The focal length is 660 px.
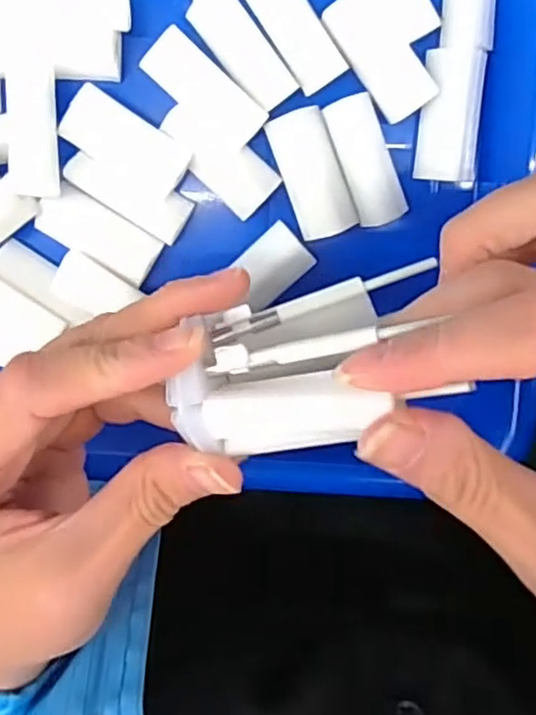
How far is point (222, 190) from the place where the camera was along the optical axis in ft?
0.761

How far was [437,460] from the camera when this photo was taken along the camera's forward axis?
0.150 m

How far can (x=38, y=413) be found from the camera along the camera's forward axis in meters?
0.156

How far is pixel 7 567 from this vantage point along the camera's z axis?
0.575ft

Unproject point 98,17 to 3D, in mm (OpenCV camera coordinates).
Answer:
(-59, -117, 210)

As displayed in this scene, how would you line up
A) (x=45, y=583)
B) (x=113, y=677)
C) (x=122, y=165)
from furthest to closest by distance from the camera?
(x=122, y=165)
(x=113, y=677)
(x=45, y=583)

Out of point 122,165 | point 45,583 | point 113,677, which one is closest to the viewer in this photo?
point 45,583

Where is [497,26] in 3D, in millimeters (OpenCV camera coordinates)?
(79, -114, 219)

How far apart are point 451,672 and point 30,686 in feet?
0.411

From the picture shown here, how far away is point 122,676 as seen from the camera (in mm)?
201

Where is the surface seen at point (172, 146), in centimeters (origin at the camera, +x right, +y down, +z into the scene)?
(-3.4, -7.4, 22.2)

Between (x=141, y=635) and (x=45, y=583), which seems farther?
(x=141, y=635)

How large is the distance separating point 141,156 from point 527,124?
13.1 centimetres

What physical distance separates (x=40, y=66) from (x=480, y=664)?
0.235 metres

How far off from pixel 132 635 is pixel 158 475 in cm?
6.7

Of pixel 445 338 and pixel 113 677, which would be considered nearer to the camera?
pixel 445 338

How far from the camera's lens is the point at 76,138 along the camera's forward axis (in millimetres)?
221

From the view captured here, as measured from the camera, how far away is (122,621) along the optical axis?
217 mm

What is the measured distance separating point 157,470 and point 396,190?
0.132m

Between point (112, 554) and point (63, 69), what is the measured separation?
16.0 centimetres

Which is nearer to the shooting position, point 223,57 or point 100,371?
point 100,371

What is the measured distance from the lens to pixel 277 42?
22.1cm

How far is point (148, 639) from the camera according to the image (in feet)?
0.691
